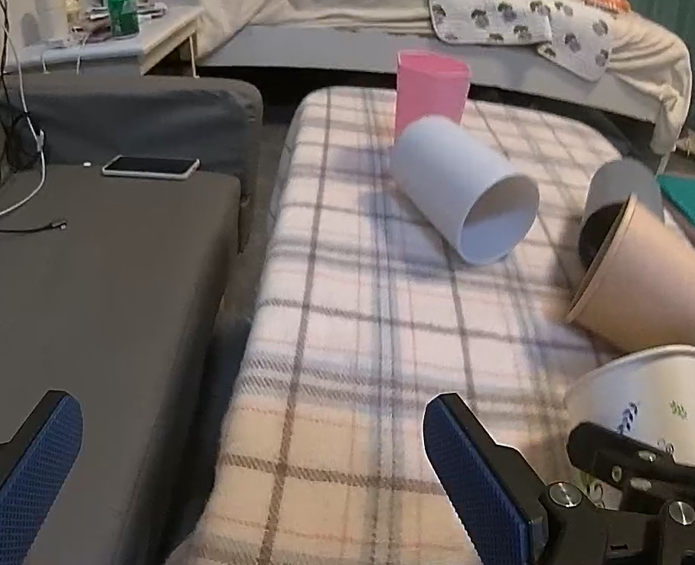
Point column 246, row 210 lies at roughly 32 inches from the camera.
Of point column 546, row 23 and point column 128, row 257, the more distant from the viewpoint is point column 546, row 23.
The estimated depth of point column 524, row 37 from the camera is 50 inches.
